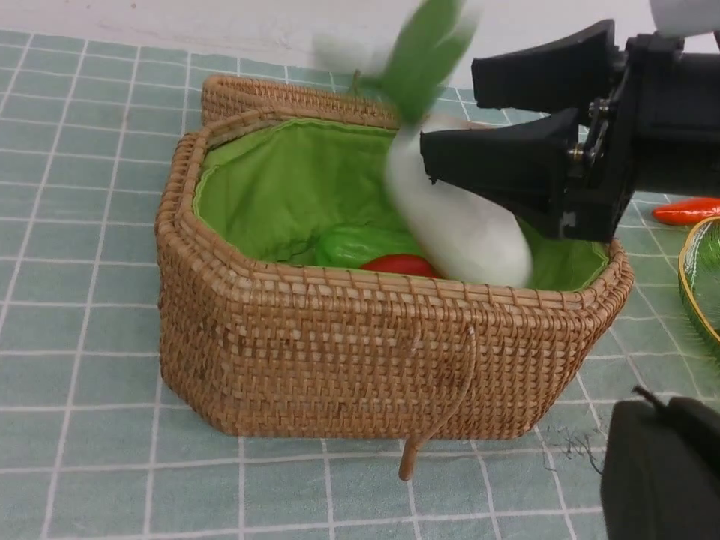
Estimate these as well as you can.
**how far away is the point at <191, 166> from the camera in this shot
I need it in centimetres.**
37.7 centimetres

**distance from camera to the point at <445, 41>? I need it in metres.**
0.368 metres

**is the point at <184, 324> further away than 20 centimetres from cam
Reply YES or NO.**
YES

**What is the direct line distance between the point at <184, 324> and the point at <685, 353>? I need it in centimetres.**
40.8 centimetres

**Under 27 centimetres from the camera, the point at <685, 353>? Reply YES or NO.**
NO

